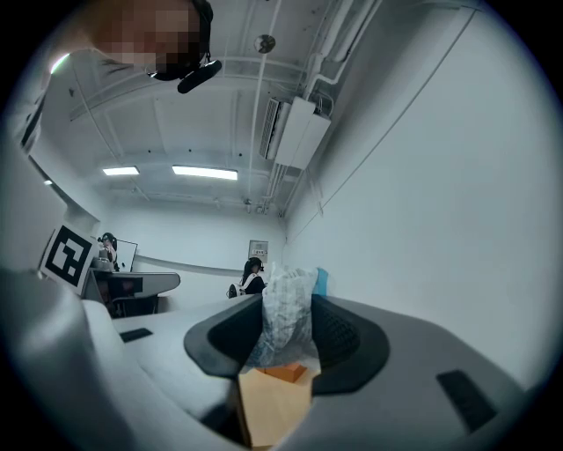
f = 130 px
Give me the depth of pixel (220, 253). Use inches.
about 116.7in

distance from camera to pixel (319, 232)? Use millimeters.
about 1800mm

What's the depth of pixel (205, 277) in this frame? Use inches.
about 107.8in

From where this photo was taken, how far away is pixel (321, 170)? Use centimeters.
about 198.8cm

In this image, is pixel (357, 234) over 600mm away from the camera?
yes

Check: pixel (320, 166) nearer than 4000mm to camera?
yes

